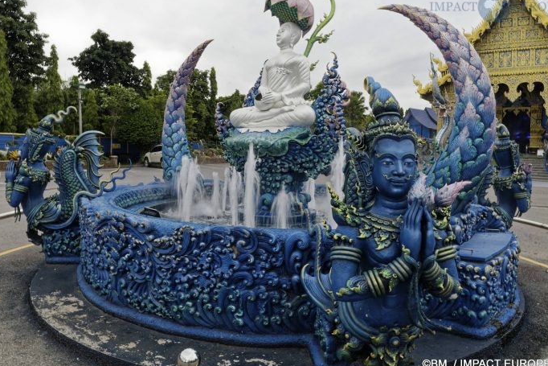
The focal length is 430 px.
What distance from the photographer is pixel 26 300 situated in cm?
434

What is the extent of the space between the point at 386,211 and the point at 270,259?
39.8 inches

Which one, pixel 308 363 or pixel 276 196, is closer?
pixel 308 363

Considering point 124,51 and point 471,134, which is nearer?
point 471,134

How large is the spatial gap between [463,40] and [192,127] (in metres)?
24.5

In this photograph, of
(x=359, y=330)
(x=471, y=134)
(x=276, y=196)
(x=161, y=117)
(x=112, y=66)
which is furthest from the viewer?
(x=112, y=66)

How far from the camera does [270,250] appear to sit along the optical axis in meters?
3.15

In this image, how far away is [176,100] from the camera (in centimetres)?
676

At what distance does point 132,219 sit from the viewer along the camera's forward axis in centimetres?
357

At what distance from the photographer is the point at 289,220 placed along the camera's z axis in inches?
208

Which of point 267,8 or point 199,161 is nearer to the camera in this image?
point 267,8

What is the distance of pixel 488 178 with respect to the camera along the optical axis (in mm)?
4763

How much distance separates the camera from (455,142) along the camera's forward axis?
3878 mm

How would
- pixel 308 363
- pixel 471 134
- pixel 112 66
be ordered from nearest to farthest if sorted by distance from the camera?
pixel 308 363, pixel 471 134, pixel 112 66

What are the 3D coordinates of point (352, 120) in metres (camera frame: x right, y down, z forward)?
(5.81, -4.66, 31.91)

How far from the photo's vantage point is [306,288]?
9.03 feet

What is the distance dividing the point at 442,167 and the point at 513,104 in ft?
84.2

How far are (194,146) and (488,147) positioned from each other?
27347 millimetres

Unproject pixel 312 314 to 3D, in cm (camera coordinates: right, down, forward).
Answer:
(29, 96, 319)

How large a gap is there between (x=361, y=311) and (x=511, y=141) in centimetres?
390

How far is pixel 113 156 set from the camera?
25.9 meters

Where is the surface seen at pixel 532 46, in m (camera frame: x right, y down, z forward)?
(13.13, -6.95, 21.85)

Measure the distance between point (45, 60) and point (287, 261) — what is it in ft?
99.0
